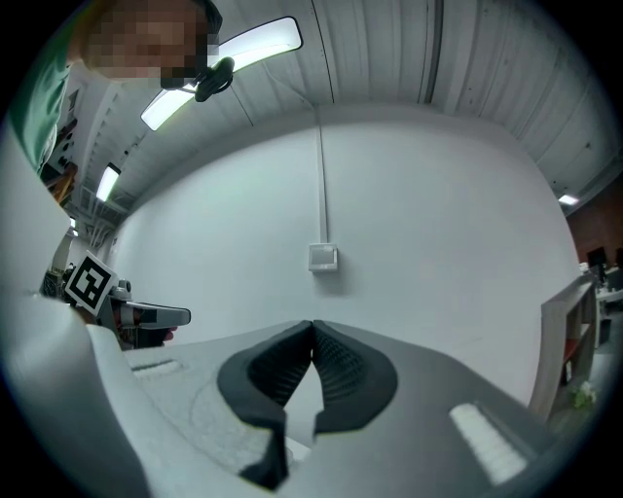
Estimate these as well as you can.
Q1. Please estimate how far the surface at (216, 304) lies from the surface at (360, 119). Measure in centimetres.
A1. 130.4 centimetres or so.

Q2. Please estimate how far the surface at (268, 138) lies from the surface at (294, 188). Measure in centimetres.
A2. 58.9 centimetres or so.

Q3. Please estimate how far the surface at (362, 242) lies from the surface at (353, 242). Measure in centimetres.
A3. 2.9 centimetres or so.

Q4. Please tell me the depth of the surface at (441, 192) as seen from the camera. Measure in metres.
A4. Its depth is about 0.478 metres.

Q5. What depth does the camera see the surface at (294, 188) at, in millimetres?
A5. It's 624 millimetres away.

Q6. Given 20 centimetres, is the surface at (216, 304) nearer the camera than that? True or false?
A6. false

